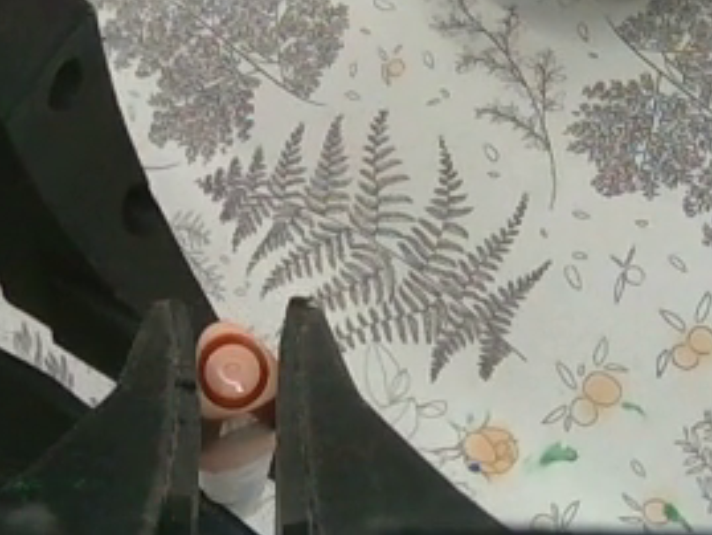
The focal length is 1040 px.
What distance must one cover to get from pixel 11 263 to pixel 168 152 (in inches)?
11.89

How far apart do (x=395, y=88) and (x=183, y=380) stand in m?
0.334

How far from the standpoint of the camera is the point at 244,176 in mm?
448

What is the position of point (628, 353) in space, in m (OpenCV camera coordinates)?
(0.093, 0.029, 0.370)

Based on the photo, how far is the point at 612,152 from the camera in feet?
1.285

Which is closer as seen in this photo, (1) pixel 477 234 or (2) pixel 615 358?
(2) pixel 615 358

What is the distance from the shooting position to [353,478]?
87 mm

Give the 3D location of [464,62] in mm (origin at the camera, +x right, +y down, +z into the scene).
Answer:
(44, -84, 424)

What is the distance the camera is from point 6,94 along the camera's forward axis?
128 millimetres

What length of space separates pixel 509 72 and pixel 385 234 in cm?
8.1

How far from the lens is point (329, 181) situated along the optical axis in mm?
432

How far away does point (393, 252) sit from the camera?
1.354 ft

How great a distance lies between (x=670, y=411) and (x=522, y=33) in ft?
0.517

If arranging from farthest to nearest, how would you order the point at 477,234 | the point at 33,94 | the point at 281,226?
the point at 281,226 → the point at 477,234 → the point at 33,94

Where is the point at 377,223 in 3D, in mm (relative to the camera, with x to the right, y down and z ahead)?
(8, -18, 419)

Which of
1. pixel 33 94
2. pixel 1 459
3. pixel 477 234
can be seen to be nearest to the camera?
pixel 33 94

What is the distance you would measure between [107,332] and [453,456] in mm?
225

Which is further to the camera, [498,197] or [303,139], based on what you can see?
[303,139]

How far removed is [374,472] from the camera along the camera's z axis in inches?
3.48

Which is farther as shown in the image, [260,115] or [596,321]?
[260,115]

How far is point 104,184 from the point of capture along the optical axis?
0.154m

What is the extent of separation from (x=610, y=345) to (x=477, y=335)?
0.047m

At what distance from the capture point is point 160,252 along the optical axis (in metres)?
0.171
